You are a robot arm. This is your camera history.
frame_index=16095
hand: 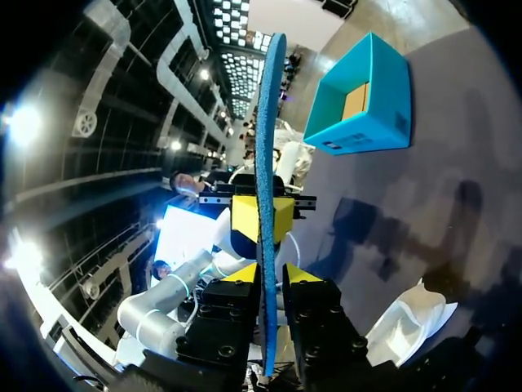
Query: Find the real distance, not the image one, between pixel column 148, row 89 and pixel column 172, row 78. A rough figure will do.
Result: 1.0 metres
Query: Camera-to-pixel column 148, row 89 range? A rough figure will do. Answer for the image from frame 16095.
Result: 3.3 metres
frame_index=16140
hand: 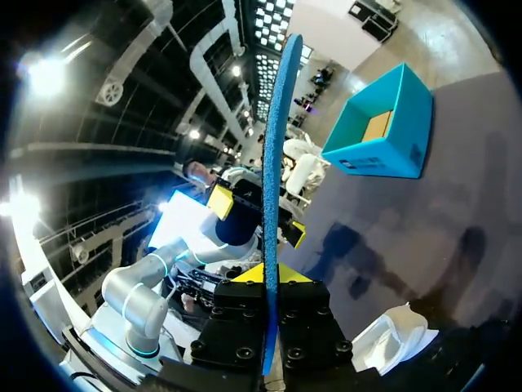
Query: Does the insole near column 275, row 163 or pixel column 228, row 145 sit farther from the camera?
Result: Pixel column 228, row 145
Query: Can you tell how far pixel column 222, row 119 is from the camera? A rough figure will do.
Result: 6.9 metres
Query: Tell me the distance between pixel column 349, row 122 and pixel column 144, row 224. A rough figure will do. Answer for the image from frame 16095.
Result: 6.8 metres
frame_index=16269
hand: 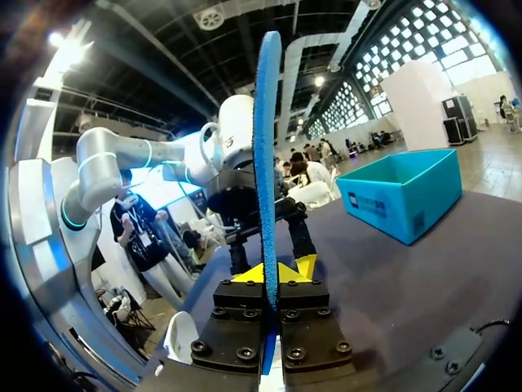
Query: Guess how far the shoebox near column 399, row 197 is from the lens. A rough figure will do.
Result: 0.3 metres
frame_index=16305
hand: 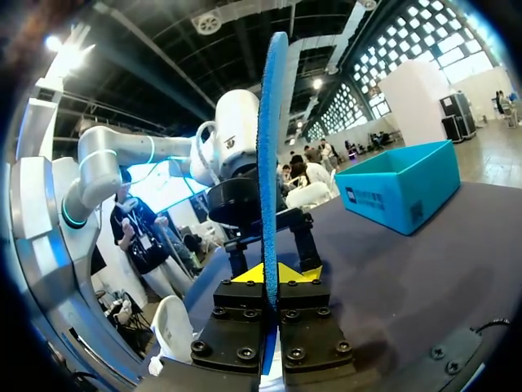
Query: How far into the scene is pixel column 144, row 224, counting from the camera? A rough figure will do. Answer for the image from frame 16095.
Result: 5.0 metres
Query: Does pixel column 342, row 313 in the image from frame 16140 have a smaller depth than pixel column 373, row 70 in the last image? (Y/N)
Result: Y
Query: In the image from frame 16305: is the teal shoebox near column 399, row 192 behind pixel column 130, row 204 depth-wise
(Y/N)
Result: N
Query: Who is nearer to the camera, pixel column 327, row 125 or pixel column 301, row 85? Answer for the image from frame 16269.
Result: Pixel column 301, row 85
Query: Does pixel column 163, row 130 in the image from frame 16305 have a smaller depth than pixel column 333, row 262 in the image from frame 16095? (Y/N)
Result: N
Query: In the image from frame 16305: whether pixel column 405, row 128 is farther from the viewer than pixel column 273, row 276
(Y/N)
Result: Y
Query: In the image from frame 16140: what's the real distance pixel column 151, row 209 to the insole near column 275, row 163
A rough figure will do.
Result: 7.1 metres
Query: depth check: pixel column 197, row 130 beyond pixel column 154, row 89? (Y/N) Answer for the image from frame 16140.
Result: Y
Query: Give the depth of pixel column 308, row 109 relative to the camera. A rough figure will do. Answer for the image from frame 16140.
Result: 6.5 metres
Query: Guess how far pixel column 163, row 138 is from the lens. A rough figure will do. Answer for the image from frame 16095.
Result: 4.9 metres
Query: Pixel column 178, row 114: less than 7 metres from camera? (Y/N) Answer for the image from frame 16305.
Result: Y
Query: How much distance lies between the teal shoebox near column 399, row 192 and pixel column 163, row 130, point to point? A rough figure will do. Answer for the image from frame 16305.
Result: 6.9 metres
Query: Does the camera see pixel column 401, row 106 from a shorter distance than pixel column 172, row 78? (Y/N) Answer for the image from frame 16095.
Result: Y
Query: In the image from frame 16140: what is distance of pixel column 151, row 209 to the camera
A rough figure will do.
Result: 5.4 metres
